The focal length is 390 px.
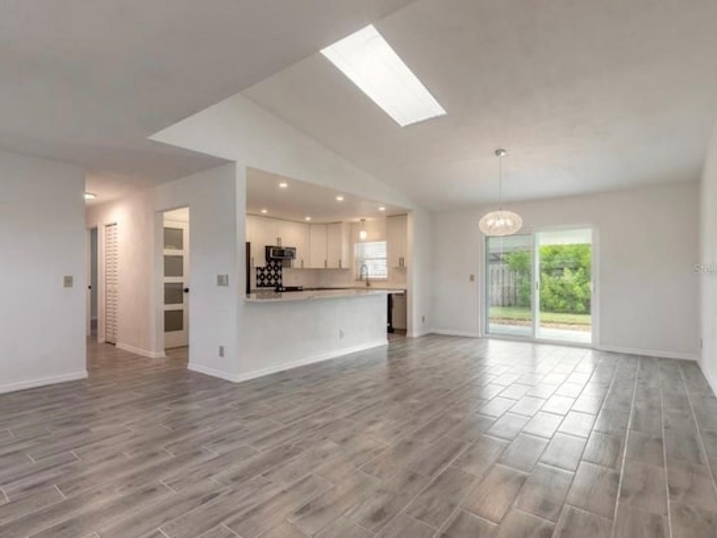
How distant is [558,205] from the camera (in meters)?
6.88

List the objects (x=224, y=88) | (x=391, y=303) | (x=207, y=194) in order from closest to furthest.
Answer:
(x=224, y=88) < (x=207, y=194) < (x=391, y=303)

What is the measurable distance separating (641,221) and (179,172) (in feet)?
22.0

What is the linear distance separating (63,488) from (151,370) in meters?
2.82

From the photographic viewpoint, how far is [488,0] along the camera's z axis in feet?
9.30

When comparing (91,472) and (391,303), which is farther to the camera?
(391,303)

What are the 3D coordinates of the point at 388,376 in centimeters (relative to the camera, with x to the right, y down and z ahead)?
(35, 128, 464)

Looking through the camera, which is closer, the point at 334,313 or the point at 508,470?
the point at 508,470

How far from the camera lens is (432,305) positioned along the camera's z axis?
26.7 feet

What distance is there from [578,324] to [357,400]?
4793 millimetres

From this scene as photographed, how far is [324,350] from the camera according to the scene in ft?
18.2

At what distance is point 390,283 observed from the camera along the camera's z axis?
8.55 meters

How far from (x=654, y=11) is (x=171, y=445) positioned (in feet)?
15.0

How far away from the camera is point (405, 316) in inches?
335

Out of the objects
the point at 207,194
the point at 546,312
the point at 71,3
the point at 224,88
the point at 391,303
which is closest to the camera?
the point at 71,3

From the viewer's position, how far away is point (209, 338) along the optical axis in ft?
15.1

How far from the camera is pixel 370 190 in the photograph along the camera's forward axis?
247 inches

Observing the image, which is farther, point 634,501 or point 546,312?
point 546,312

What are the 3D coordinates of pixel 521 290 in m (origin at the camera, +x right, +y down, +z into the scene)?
(2.97, 0.38, 7.31)

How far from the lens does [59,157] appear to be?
13.0ft

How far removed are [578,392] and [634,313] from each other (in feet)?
9.44

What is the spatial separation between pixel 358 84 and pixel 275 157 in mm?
1350

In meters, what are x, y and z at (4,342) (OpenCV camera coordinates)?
(-3.65, 0.76, 3.76)
